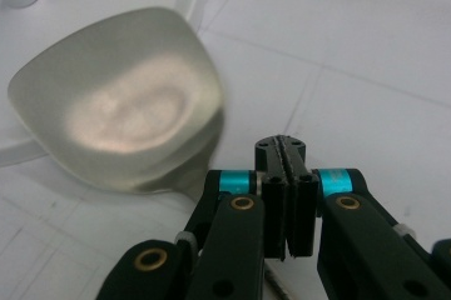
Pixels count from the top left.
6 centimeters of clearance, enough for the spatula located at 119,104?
Nope.
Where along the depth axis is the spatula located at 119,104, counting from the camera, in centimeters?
13.0 centimeters.
